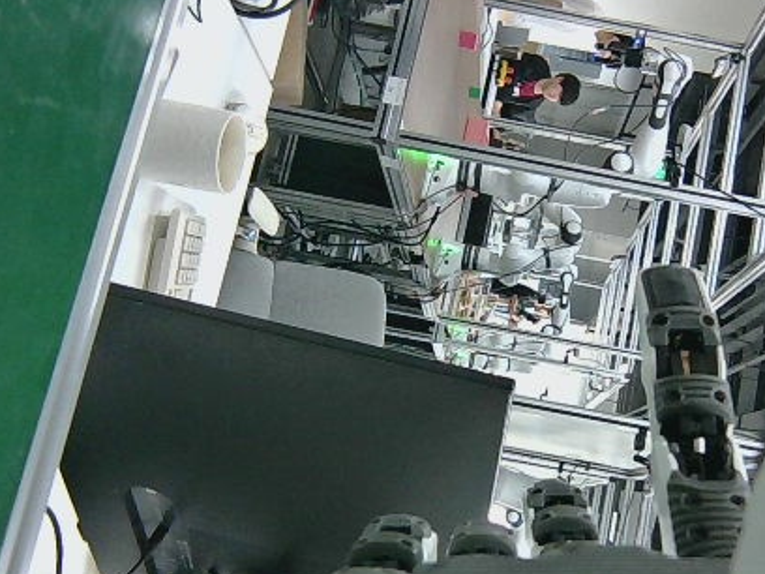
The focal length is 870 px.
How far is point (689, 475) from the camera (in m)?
0.208
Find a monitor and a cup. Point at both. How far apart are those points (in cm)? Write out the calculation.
Monitor: pixel (280, 434), depth ≈ 56.4 cm
Cup: pixel (195, 143), depth ≈ 84.8 cm
Difference in the image plane ≈ 29.6 cm
Depth difference = 84.8 - 56.4 = 28.4 cm
Straight-line distance = sqrt(difference in the image plane^2 + depth difference^2) = sqrt(29.6^2 + 28.4^2) = 41.0 cm
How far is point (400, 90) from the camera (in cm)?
234.3
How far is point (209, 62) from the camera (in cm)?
101.1
